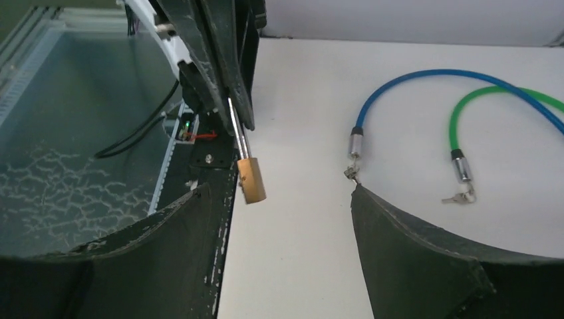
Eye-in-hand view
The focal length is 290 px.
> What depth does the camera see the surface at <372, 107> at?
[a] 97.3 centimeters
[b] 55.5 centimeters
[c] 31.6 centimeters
[b]
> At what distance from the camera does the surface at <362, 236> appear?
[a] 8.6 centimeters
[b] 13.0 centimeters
[b]
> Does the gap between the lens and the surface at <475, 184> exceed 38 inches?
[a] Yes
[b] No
[b]
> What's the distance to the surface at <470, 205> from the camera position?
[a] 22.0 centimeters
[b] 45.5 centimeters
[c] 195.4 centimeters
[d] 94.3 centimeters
[b]
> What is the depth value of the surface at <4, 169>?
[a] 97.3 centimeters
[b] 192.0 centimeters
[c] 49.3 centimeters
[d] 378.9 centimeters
[c]
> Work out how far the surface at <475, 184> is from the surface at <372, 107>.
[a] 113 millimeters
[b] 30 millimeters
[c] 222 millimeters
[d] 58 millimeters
[c]
